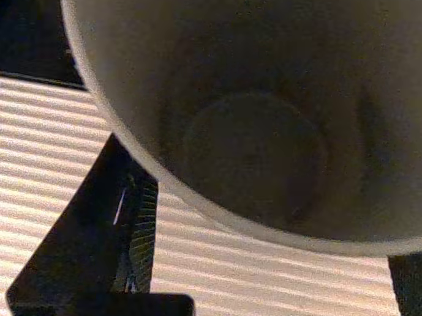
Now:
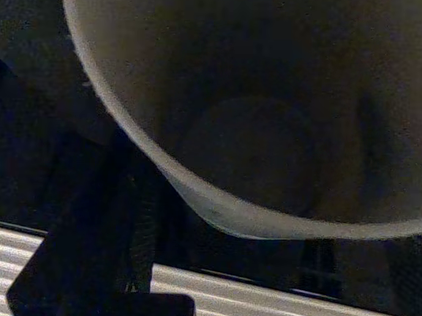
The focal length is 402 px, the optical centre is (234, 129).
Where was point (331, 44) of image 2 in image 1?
on the gripper
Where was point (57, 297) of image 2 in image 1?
on the gripper
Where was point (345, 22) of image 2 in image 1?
on the gripper
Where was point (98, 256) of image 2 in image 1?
on the gripper
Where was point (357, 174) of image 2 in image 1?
on the gripper
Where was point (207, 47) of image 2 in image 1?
on the gripper
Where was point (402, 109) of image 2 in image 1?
on the gripper
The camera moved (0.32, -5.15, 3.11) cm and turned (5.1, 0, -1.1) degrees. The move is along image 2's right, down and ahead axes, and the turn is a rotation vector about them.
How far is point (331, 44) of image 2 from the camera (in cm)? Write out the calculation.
Match in image 1: it moves with the camera, so can't triangulate
Estimated depth ≈ 9.9 cm
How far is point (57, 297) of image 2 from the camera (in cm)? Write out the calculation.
Match in image 1: it moves with the camera, so can't triangulate
Estimated depth ≈ 5.6 cm
